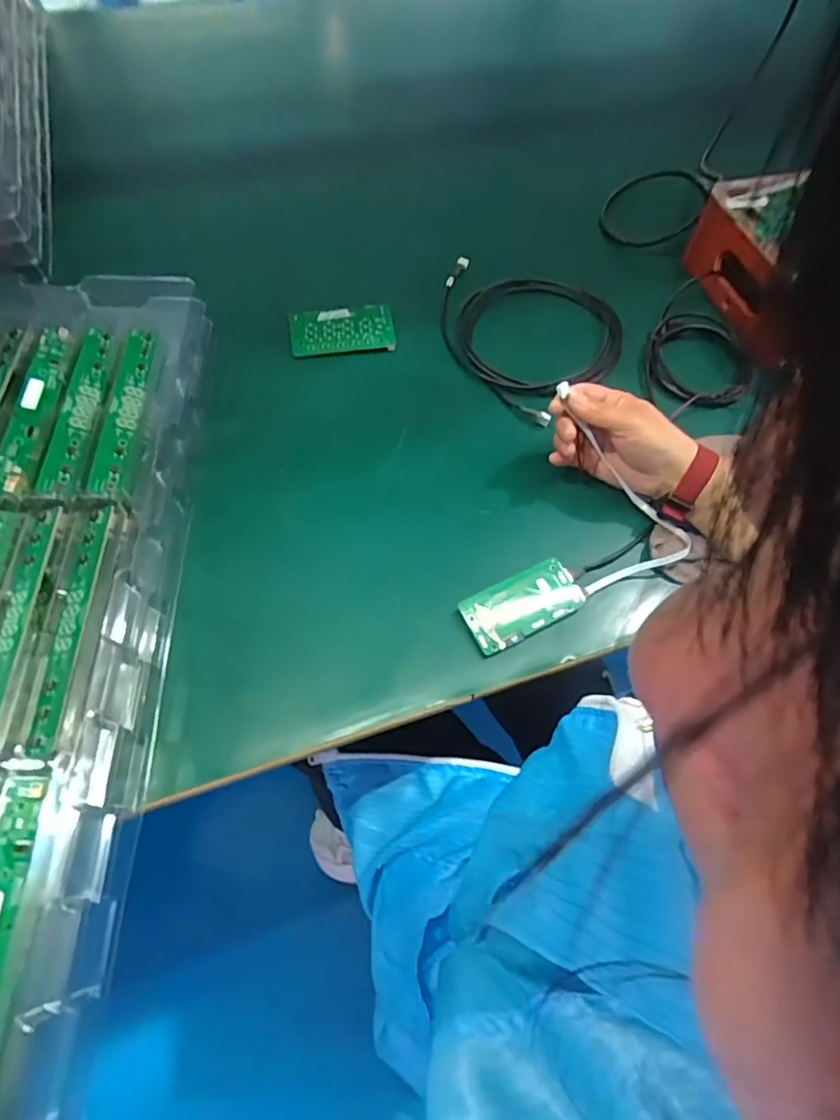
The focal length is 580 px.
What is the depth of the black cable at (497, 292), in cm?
63.1
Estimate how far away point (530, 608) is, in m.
0.468
